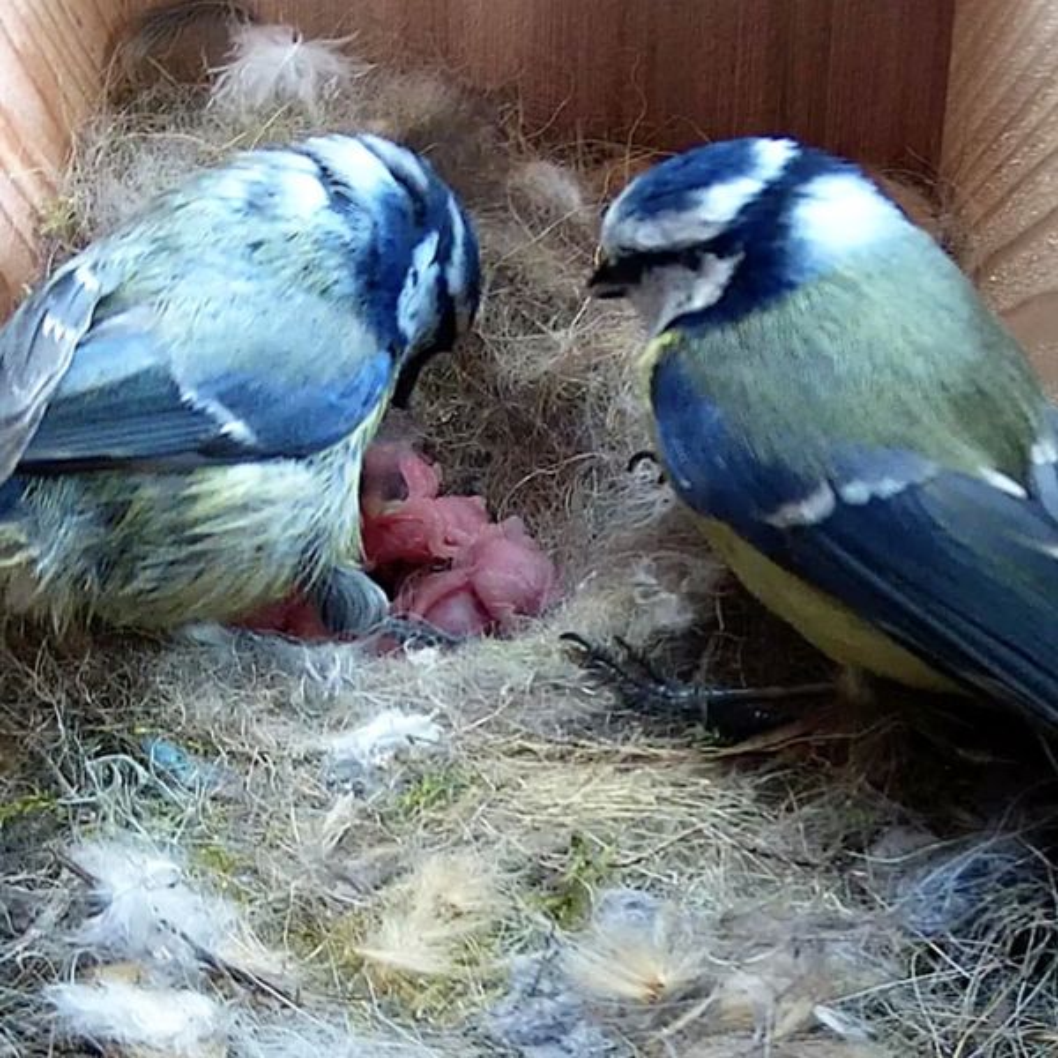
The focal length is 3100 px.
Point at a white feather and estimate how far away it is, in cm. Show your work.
Location: (138, 1016)
Opposite edges: (52, 1005), (223, 1027)
Apparent size = sqrt((223 - 52)^2 + (1027 - 1005)^2) = 172 px
Physical size ≈ 1.9 cm
Depth = focal length * physical size / apparent size = 3100 * 1.9 / 172 = 34.2 cm
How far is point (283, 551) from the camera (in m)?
0.413
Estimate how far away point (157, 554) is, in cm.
40.1
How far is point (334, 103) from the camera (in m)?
0.470
